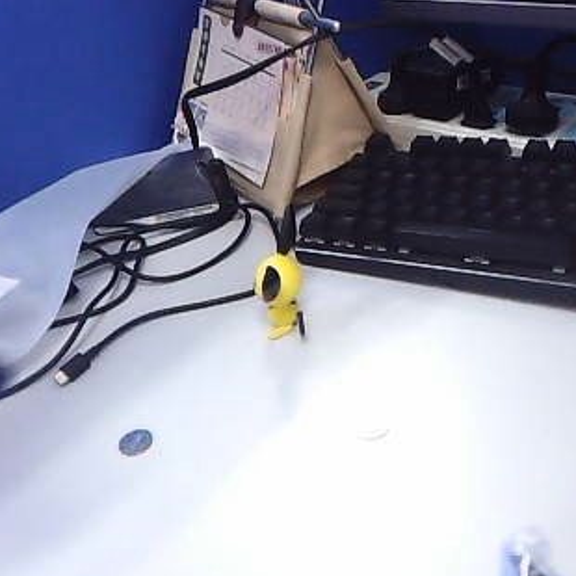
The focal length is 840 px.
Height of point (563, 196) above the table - 40 mm
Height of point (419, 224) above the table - 35 mm
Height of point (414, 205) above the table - 36 mm
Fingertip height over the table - 238 mm
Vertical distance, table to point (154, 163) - 47 mm
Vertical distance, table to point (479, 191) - 39 mm
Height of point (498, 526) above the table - 0 mm
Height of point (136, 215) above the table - 16 mm
